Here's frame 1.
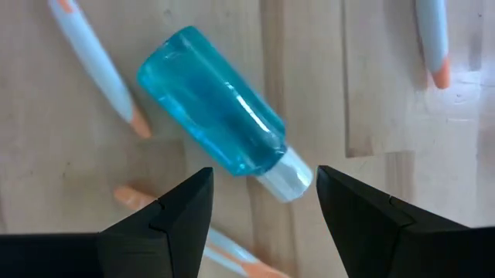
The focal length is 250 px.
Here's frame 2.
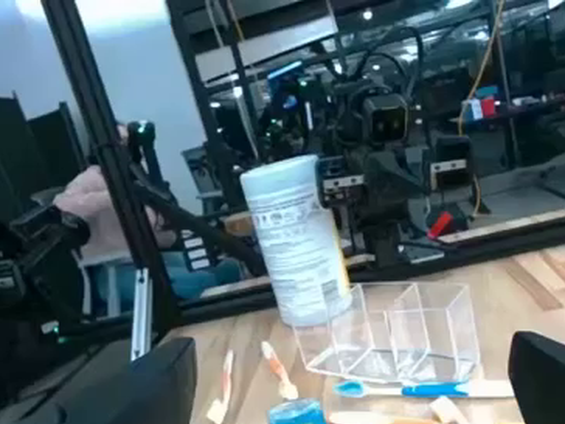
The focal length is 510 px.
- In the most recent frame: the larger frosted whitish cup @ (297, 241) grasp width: 10 cm
